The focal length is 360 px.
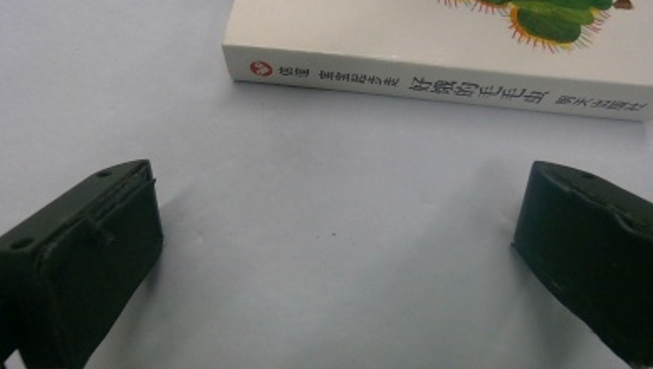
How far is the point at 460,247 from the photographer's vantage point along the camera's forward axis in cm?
9.5

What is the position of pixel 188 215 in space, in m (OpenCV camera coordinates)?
(-0.036, 0.008, 0.095)

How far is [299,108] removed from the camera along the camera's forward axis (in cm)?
11.0

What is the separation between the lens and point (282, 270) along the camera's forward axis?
90 mm

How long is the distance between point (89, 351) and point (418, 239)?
7.4 centimetres

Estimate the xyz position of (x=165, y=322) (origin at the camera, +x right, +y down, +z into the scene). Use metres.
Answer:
(-0.038, 0.032, 0.084)

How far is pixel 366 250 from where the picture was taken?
93 mm

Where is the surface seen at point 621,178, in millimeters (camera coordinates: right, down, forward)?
(84, -2, 106)

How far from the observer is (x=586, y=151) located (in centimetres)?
10.9

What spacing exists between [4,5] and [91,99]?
5.5 cm

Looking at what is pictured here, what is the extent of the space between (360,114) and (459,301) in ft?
0.189

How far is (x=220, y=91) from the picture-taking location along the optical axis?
0.362ft

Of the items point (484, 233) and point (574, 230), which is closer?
point (574, 230)

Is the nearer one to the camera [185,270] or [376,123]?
[185,270]

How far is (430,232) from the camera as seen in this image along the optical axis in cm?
9.6

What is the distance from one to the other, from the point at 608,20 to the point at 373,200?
0.087 m

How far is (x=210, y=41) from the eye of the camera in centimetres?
11.8

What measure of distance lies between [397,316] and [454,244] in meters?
0.024

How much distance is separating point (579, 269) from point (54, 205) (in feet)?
0.317

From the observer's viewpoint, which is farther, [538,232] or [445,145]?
[445,145]

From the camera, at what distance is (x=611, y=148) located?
0.360ft
